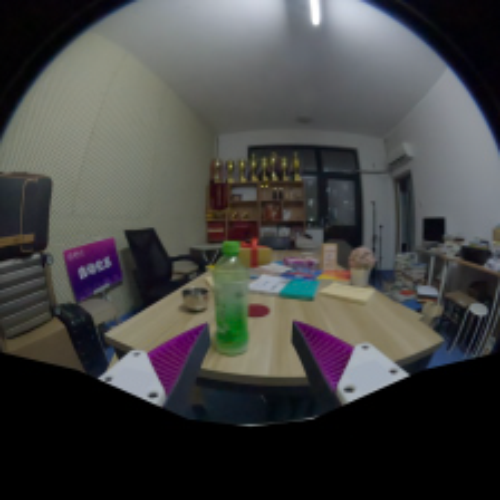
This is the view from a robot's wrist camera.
Would the NumPy slice img[:, :img.shape[1] // 2] include the purple sign?
[A] yes
[B] no
A

If the camera fired its flash, would the purple sign catch more of that light than the green translucent bottle seen at 231,304?
[A] no
[B] yes
A

If I'm facing the camera, should I look to my left or right of the green translucent bottle seen at 231,304 to find the purple sign?
[A] right
[B] left
A

